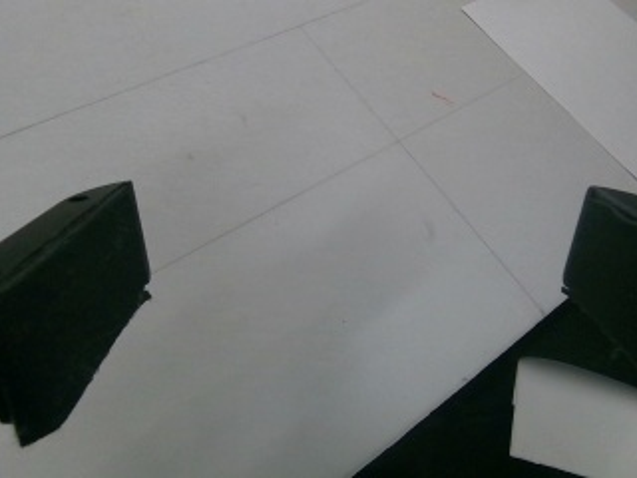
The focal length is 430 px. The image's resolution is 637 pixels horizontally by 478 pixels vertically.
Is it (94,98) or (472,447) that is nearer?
(472,447)

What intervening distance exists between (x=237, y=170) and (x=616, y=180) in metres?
0.199

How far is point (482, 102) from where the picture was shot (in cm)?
23.9

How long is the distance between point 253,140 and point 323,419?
0.129 m

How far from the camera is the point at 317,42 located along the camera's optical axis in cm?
24.2

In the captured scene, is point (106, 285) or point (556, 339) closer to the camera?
point (106, 285)

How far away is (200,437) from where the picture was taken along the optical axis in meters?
0.155

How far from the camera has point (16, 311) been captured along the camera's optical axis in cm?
5.7

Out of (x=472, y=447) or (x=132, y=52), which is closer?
(x=472, y=447)

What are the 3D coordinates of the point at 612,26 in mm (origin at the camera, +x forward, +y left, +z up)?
(280, -194, 140)

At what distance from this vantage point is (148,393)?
0.159 meters

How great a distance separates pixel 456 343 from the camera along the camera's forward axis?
181mm

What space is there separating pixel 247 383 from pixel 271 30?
0.617 ft

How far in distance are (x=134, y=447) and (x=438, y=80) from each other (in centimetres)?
22.8

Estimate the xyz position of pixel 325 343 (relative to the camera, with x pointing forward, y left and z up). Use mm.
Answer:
(174, -3, -42)

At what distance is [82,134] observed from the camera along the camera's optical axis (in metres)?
0.199

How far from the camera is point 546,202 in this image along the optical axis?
0.709 feet

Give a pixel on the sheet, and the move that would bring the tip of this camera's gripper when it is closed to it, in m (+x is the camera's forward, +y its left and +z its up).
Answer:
[598, 76], offset (0.151, -0.164, 0.095)
